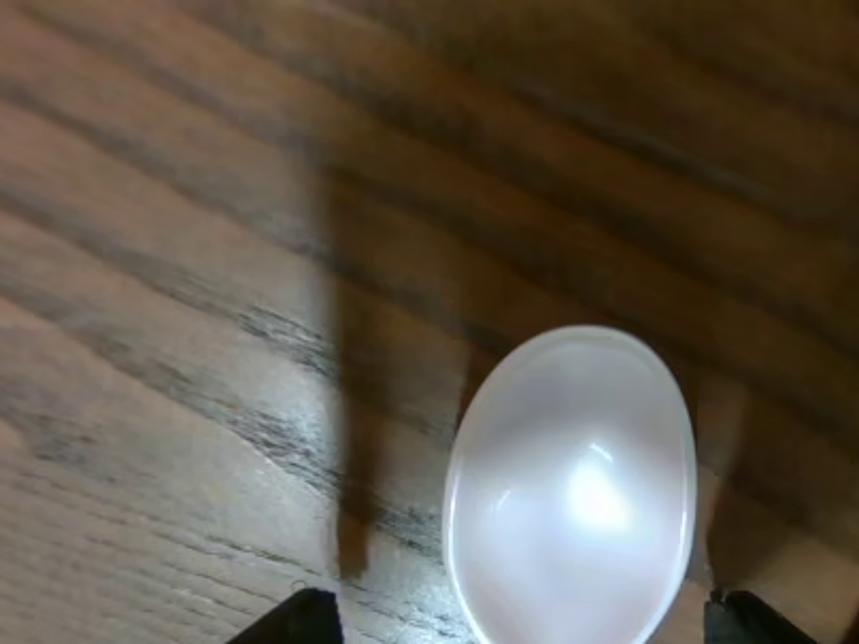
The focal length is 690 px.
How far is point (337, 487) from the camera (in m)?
0.099
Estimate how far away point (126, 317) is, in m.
0.090
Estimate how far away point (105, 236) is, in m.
0.086
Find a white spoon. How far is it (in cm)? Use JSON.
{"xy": [568, 489], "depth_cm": 9.0}
